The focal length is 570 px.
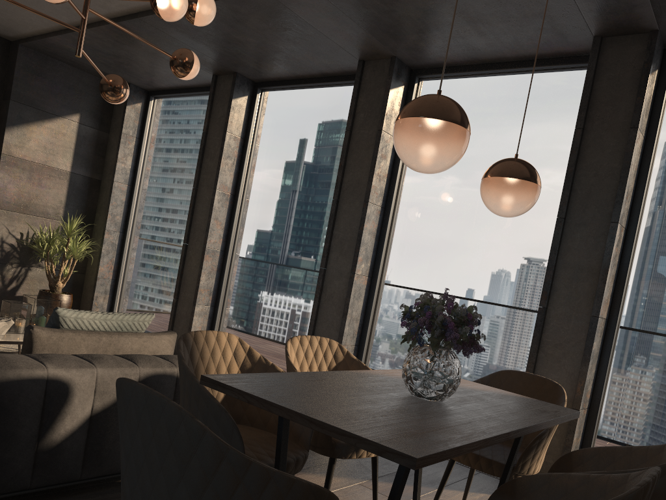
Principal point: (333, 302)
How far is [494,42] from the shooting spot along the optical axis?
13.5 feet

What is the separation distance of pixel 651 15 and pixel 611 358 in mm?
2108

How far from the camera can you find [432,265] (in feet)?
15.3

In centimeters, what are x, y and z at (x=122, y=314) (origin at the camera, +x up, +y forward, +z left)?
(-6, 287, 105)

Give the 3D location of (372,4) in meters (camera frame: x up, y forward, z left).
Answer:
(2.02, 3.90, -0.27)

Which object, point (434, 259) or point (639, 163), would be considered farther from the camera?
point (434, 259)

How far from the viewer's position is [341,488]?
318 centimetres

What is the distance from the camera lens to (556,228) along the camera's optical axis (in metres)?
3.81

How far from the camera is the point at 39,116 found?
21.5 ft

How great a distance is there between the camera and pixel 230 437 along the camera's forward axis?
1.92 m

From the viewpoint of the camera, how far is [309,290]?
5424mm

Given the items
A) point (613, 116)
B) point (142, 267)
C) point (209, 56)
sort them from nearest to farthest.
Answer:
point (613, 116), point (209, 56), point (142, 267)

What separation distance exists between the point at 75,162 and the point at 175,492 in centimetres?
676

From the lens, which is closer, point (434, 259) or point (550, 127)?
point (550, 127)

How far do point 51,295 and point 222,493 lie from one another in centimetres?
614

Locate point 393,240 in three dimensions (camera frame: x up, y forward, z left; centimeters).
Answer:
(53, 491, -52)

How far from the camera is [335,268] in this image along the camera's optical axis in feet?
16.1

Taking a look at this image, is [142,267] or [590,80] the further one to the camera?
[142,267]

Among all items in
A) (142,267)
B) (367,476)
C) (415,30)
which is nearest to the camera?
(367,476)

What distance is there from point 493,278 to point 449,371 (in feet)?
8.25

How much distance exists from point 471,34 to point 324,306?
7.79ft

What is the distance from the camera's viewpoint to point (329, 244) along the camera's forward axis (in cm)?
496

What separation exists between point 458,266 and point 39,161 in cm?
504
